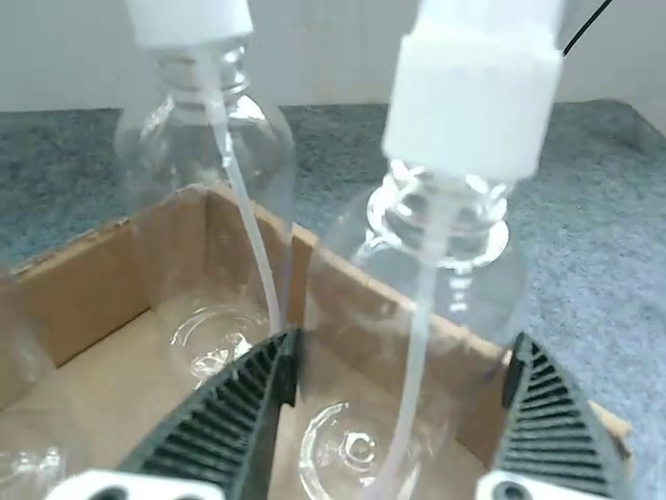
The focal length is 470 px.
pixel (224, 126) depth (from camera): 10 cm
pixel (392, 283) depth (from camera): 8 cm
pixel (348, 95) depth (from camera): 33 cm
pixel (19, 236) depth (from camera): 20 cm
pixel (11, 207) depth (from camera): 21 cm
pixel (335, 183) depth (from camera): 26 cm
